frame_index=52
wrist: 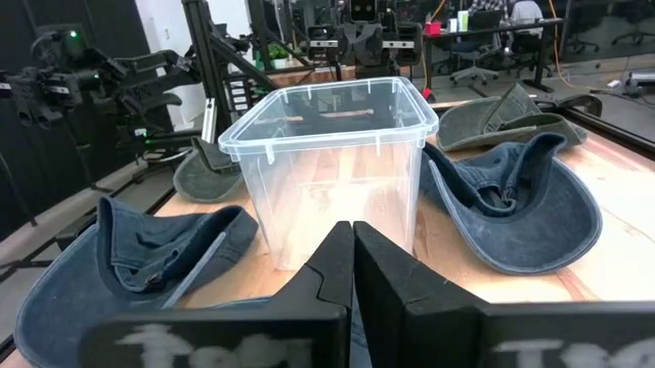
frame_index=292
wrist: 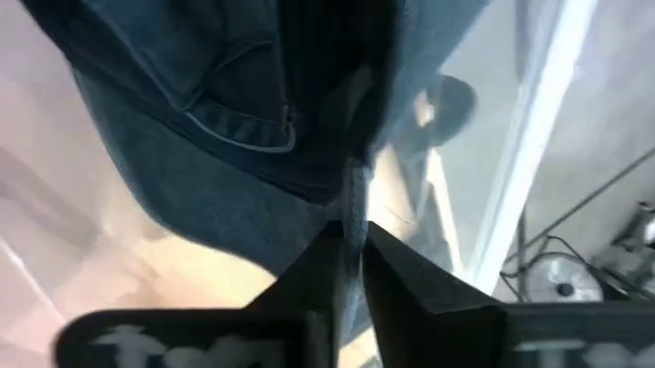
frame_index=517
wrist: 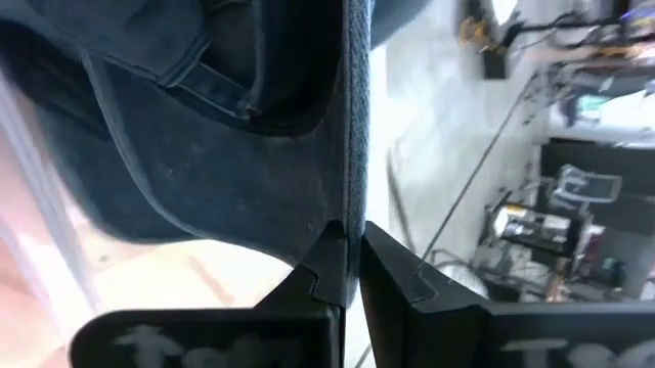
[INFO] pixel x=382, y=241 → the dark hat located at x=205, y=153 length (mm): 130
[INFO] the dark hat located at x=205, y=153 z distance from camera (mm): 184
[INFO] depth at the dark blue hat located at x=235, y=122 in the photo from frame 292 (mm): 194
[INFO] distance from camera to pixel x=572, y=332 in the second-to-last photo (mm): 35
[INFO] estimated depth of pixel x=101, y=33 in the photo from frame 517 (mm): 156
